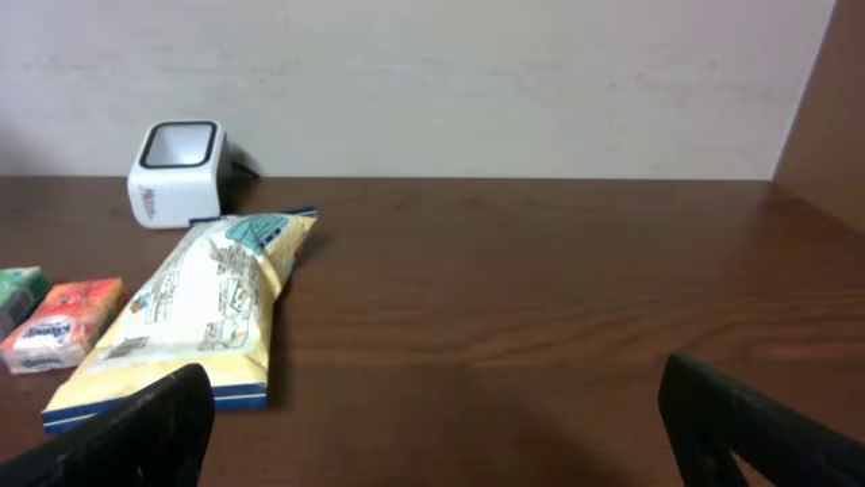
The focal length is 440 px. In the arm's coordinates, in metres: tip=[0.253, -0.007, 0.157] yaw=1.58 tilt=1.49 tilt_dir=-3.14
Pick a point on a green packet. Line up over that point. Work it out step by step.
Green packet: pixel (25, 286)
Going straight down, the gripper lands: below the image
Error right in the image: about -0.320 m
Error up in the image: about 0.217 m
Image right, in the arm's axes = (cos(yaw), sin(yaw)) = (cos(1.58), sin(1.58)) = (-0.009, 1.000)
Image up, in the arm's axes = (-sin(yaw), cos(yaw)) = (-1.000, -0.009)
Move = error right * image right + error up * image up = -0.320 * (-0.009, 1.000) + 0.217 * (-1.000, -0.009) = (-0.214, -0.322) m
New position = tip + move = (0.253, -0.007) + (-0.214, -0.322) = (0.039, -0.329) m
Distance to move = sqrt((-0.214)^2 + (-0.322)^2) = 0.387 m
Lined up before the move (within 0.02 m)? 0.387 >= 0.02, so no
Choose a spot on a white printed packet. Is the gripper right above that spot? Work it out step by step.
White printed packet: pixel (196, 317)
Going straight down, the gripper lands: below the image
Error right in the image: about -0.160 m
Error up in the image: about 0.173 m
Image right, in the arm's axes = (cos(yaw), sin(yaw)) = (cos(1.58), sin(1.58)) = (-0.009, 1.000)
Image up, in the arm's axes = (-sin(yaw), cos(yaw)) = (-1.000, -0.009)
Move = error right * image right + error up * image up = -0.160 * (-0.009, 1.000) + 0.173 * (-1.000, -0.009) = (-0.172, -0.162) m
New position = tip + move = (0.253, -0.007) + (-0.172, -0.162) = (0.081, -0.169) m
Distance to move = sqrt((-0.172)^2 + (-0.162)^2) = 0.236 m
Lined up (within 0.02 m)? 0.236 >= 0.02, so no
